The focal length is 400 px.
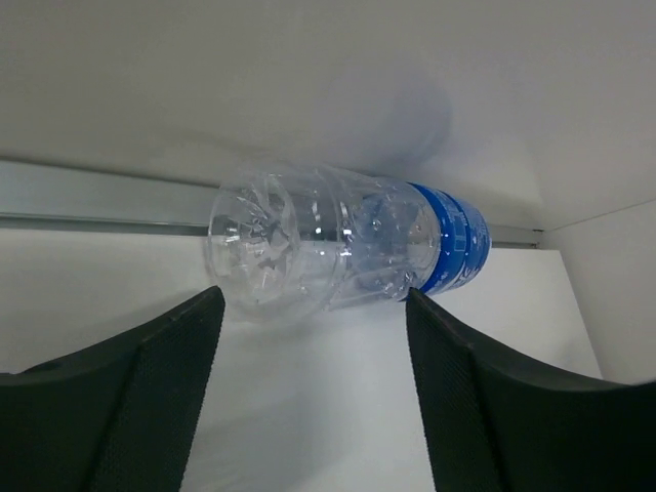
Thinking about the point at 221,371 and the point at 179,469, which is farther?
the point at 221,371

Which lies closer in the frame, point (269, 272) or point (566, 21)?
point (566, 21)

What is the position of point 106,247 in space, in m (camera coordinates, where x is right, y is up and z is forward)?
(-0.078, 0.001, 0.141)

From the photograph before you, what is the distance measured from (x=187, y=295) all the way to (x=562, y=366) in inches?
18.00

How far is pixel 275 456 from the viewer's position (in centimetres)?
16.4

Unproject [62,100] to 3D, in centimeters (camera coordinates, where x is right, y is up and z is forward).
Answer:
(-8.0, 4.5, 11.9)

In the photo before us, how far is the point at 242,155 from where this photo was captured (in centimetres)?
18.1

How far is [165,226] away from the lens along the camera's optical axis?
16.4cm

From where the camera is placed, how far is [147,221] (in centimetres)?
15.9

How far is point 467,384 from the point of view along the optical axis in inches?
3.26

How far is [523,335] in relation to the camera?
401mm

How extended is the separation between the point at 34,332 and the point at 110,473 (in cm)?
6.6

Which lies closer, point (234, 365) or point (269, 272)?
point (234, 365)

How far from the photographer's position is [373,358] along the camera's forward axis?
22.6 cm

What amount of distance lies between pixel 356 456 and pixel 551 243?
22.85 inches

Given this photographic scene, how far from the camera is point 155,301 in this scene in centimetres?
14.8

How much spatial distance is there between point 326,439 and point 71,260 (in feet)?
0.426
